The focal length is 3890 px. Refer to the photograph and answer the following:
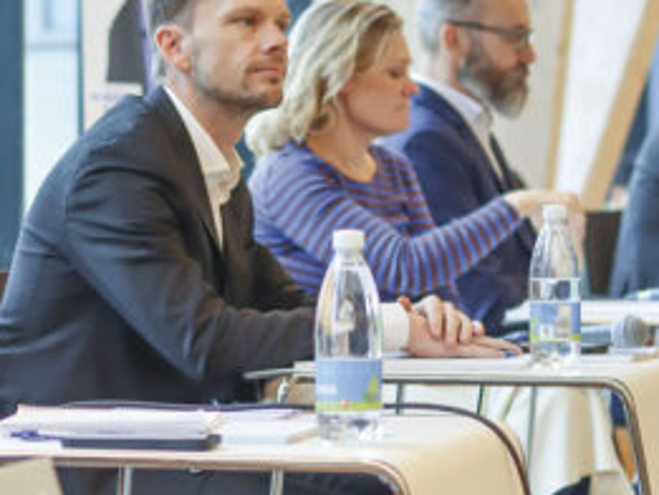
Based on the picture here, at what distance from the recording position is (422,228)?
292 inches

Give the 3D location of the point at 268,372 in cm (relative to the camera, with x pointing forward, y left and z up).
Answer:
(499, 8, -16)

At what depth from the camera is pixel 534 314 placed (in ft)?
18.1

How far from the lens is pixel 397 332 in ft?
17.2

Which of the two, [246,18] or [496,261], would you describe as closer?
[246,18]

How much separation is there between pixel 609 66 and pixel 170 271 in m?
7.82

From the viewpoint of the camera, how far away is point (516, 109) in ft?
27.8

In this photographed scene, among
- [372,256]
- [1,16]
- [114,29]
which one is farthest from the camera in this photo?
[1,16]

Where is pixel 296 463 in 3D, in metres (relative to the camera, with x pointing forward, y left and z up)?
(3.64, 0.03, -0.20)

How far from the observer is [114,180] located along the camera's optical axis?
5.17 meters

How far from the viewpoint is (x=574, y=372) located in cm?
480

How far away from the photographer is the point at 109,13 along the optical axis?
26.2 feet

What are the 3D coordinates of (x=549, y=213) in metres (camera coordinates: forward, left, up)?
(5.90, -0.33, 0.05)

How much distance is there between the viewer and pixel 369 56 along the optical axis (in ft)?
23.1

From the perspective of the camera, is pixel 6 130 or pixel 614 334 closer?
pixel 614 334

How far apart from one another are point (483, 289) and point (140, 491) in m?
2.98

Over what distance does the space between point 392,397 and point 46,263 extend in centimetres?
77

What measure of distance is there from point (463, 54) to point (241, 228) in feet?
8.71

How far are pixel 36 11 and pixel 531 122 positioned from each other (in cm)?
157

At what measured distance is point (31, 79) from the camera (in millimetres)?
10829

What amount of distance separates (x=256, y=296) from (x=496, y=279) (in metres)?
2.10

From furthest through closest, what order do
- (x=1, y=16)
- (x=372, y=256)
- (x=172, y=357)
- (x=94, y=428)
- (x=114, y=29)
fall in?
(x=1, y=16) → (x=114, y=29) → (x=372, y=256) → (x=172, y=357) → (x=94, y=428)

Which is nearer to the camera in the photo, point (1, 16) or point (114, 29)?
point (114, 29)
